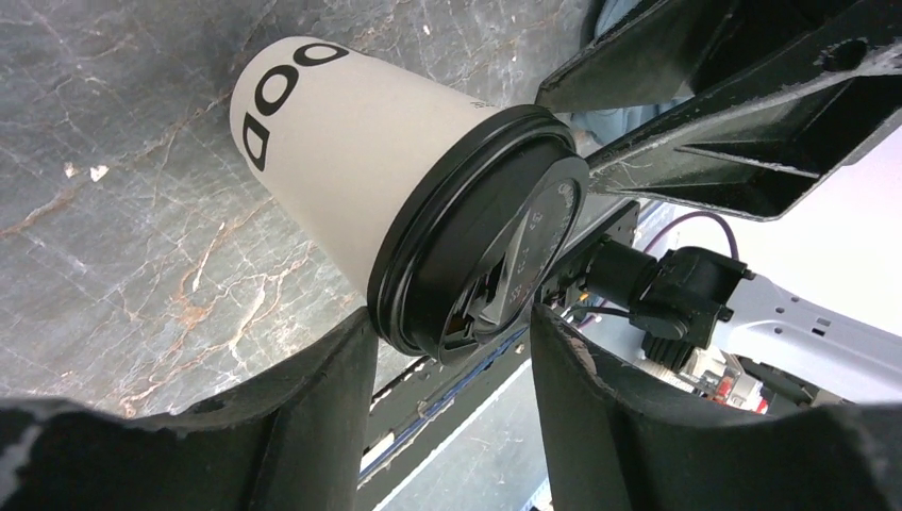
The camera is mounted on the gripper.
The width of the black lid at (483,223) is 80 millimetres.
The range from the camera to the black lid at (483,223) is 116 millimetres.
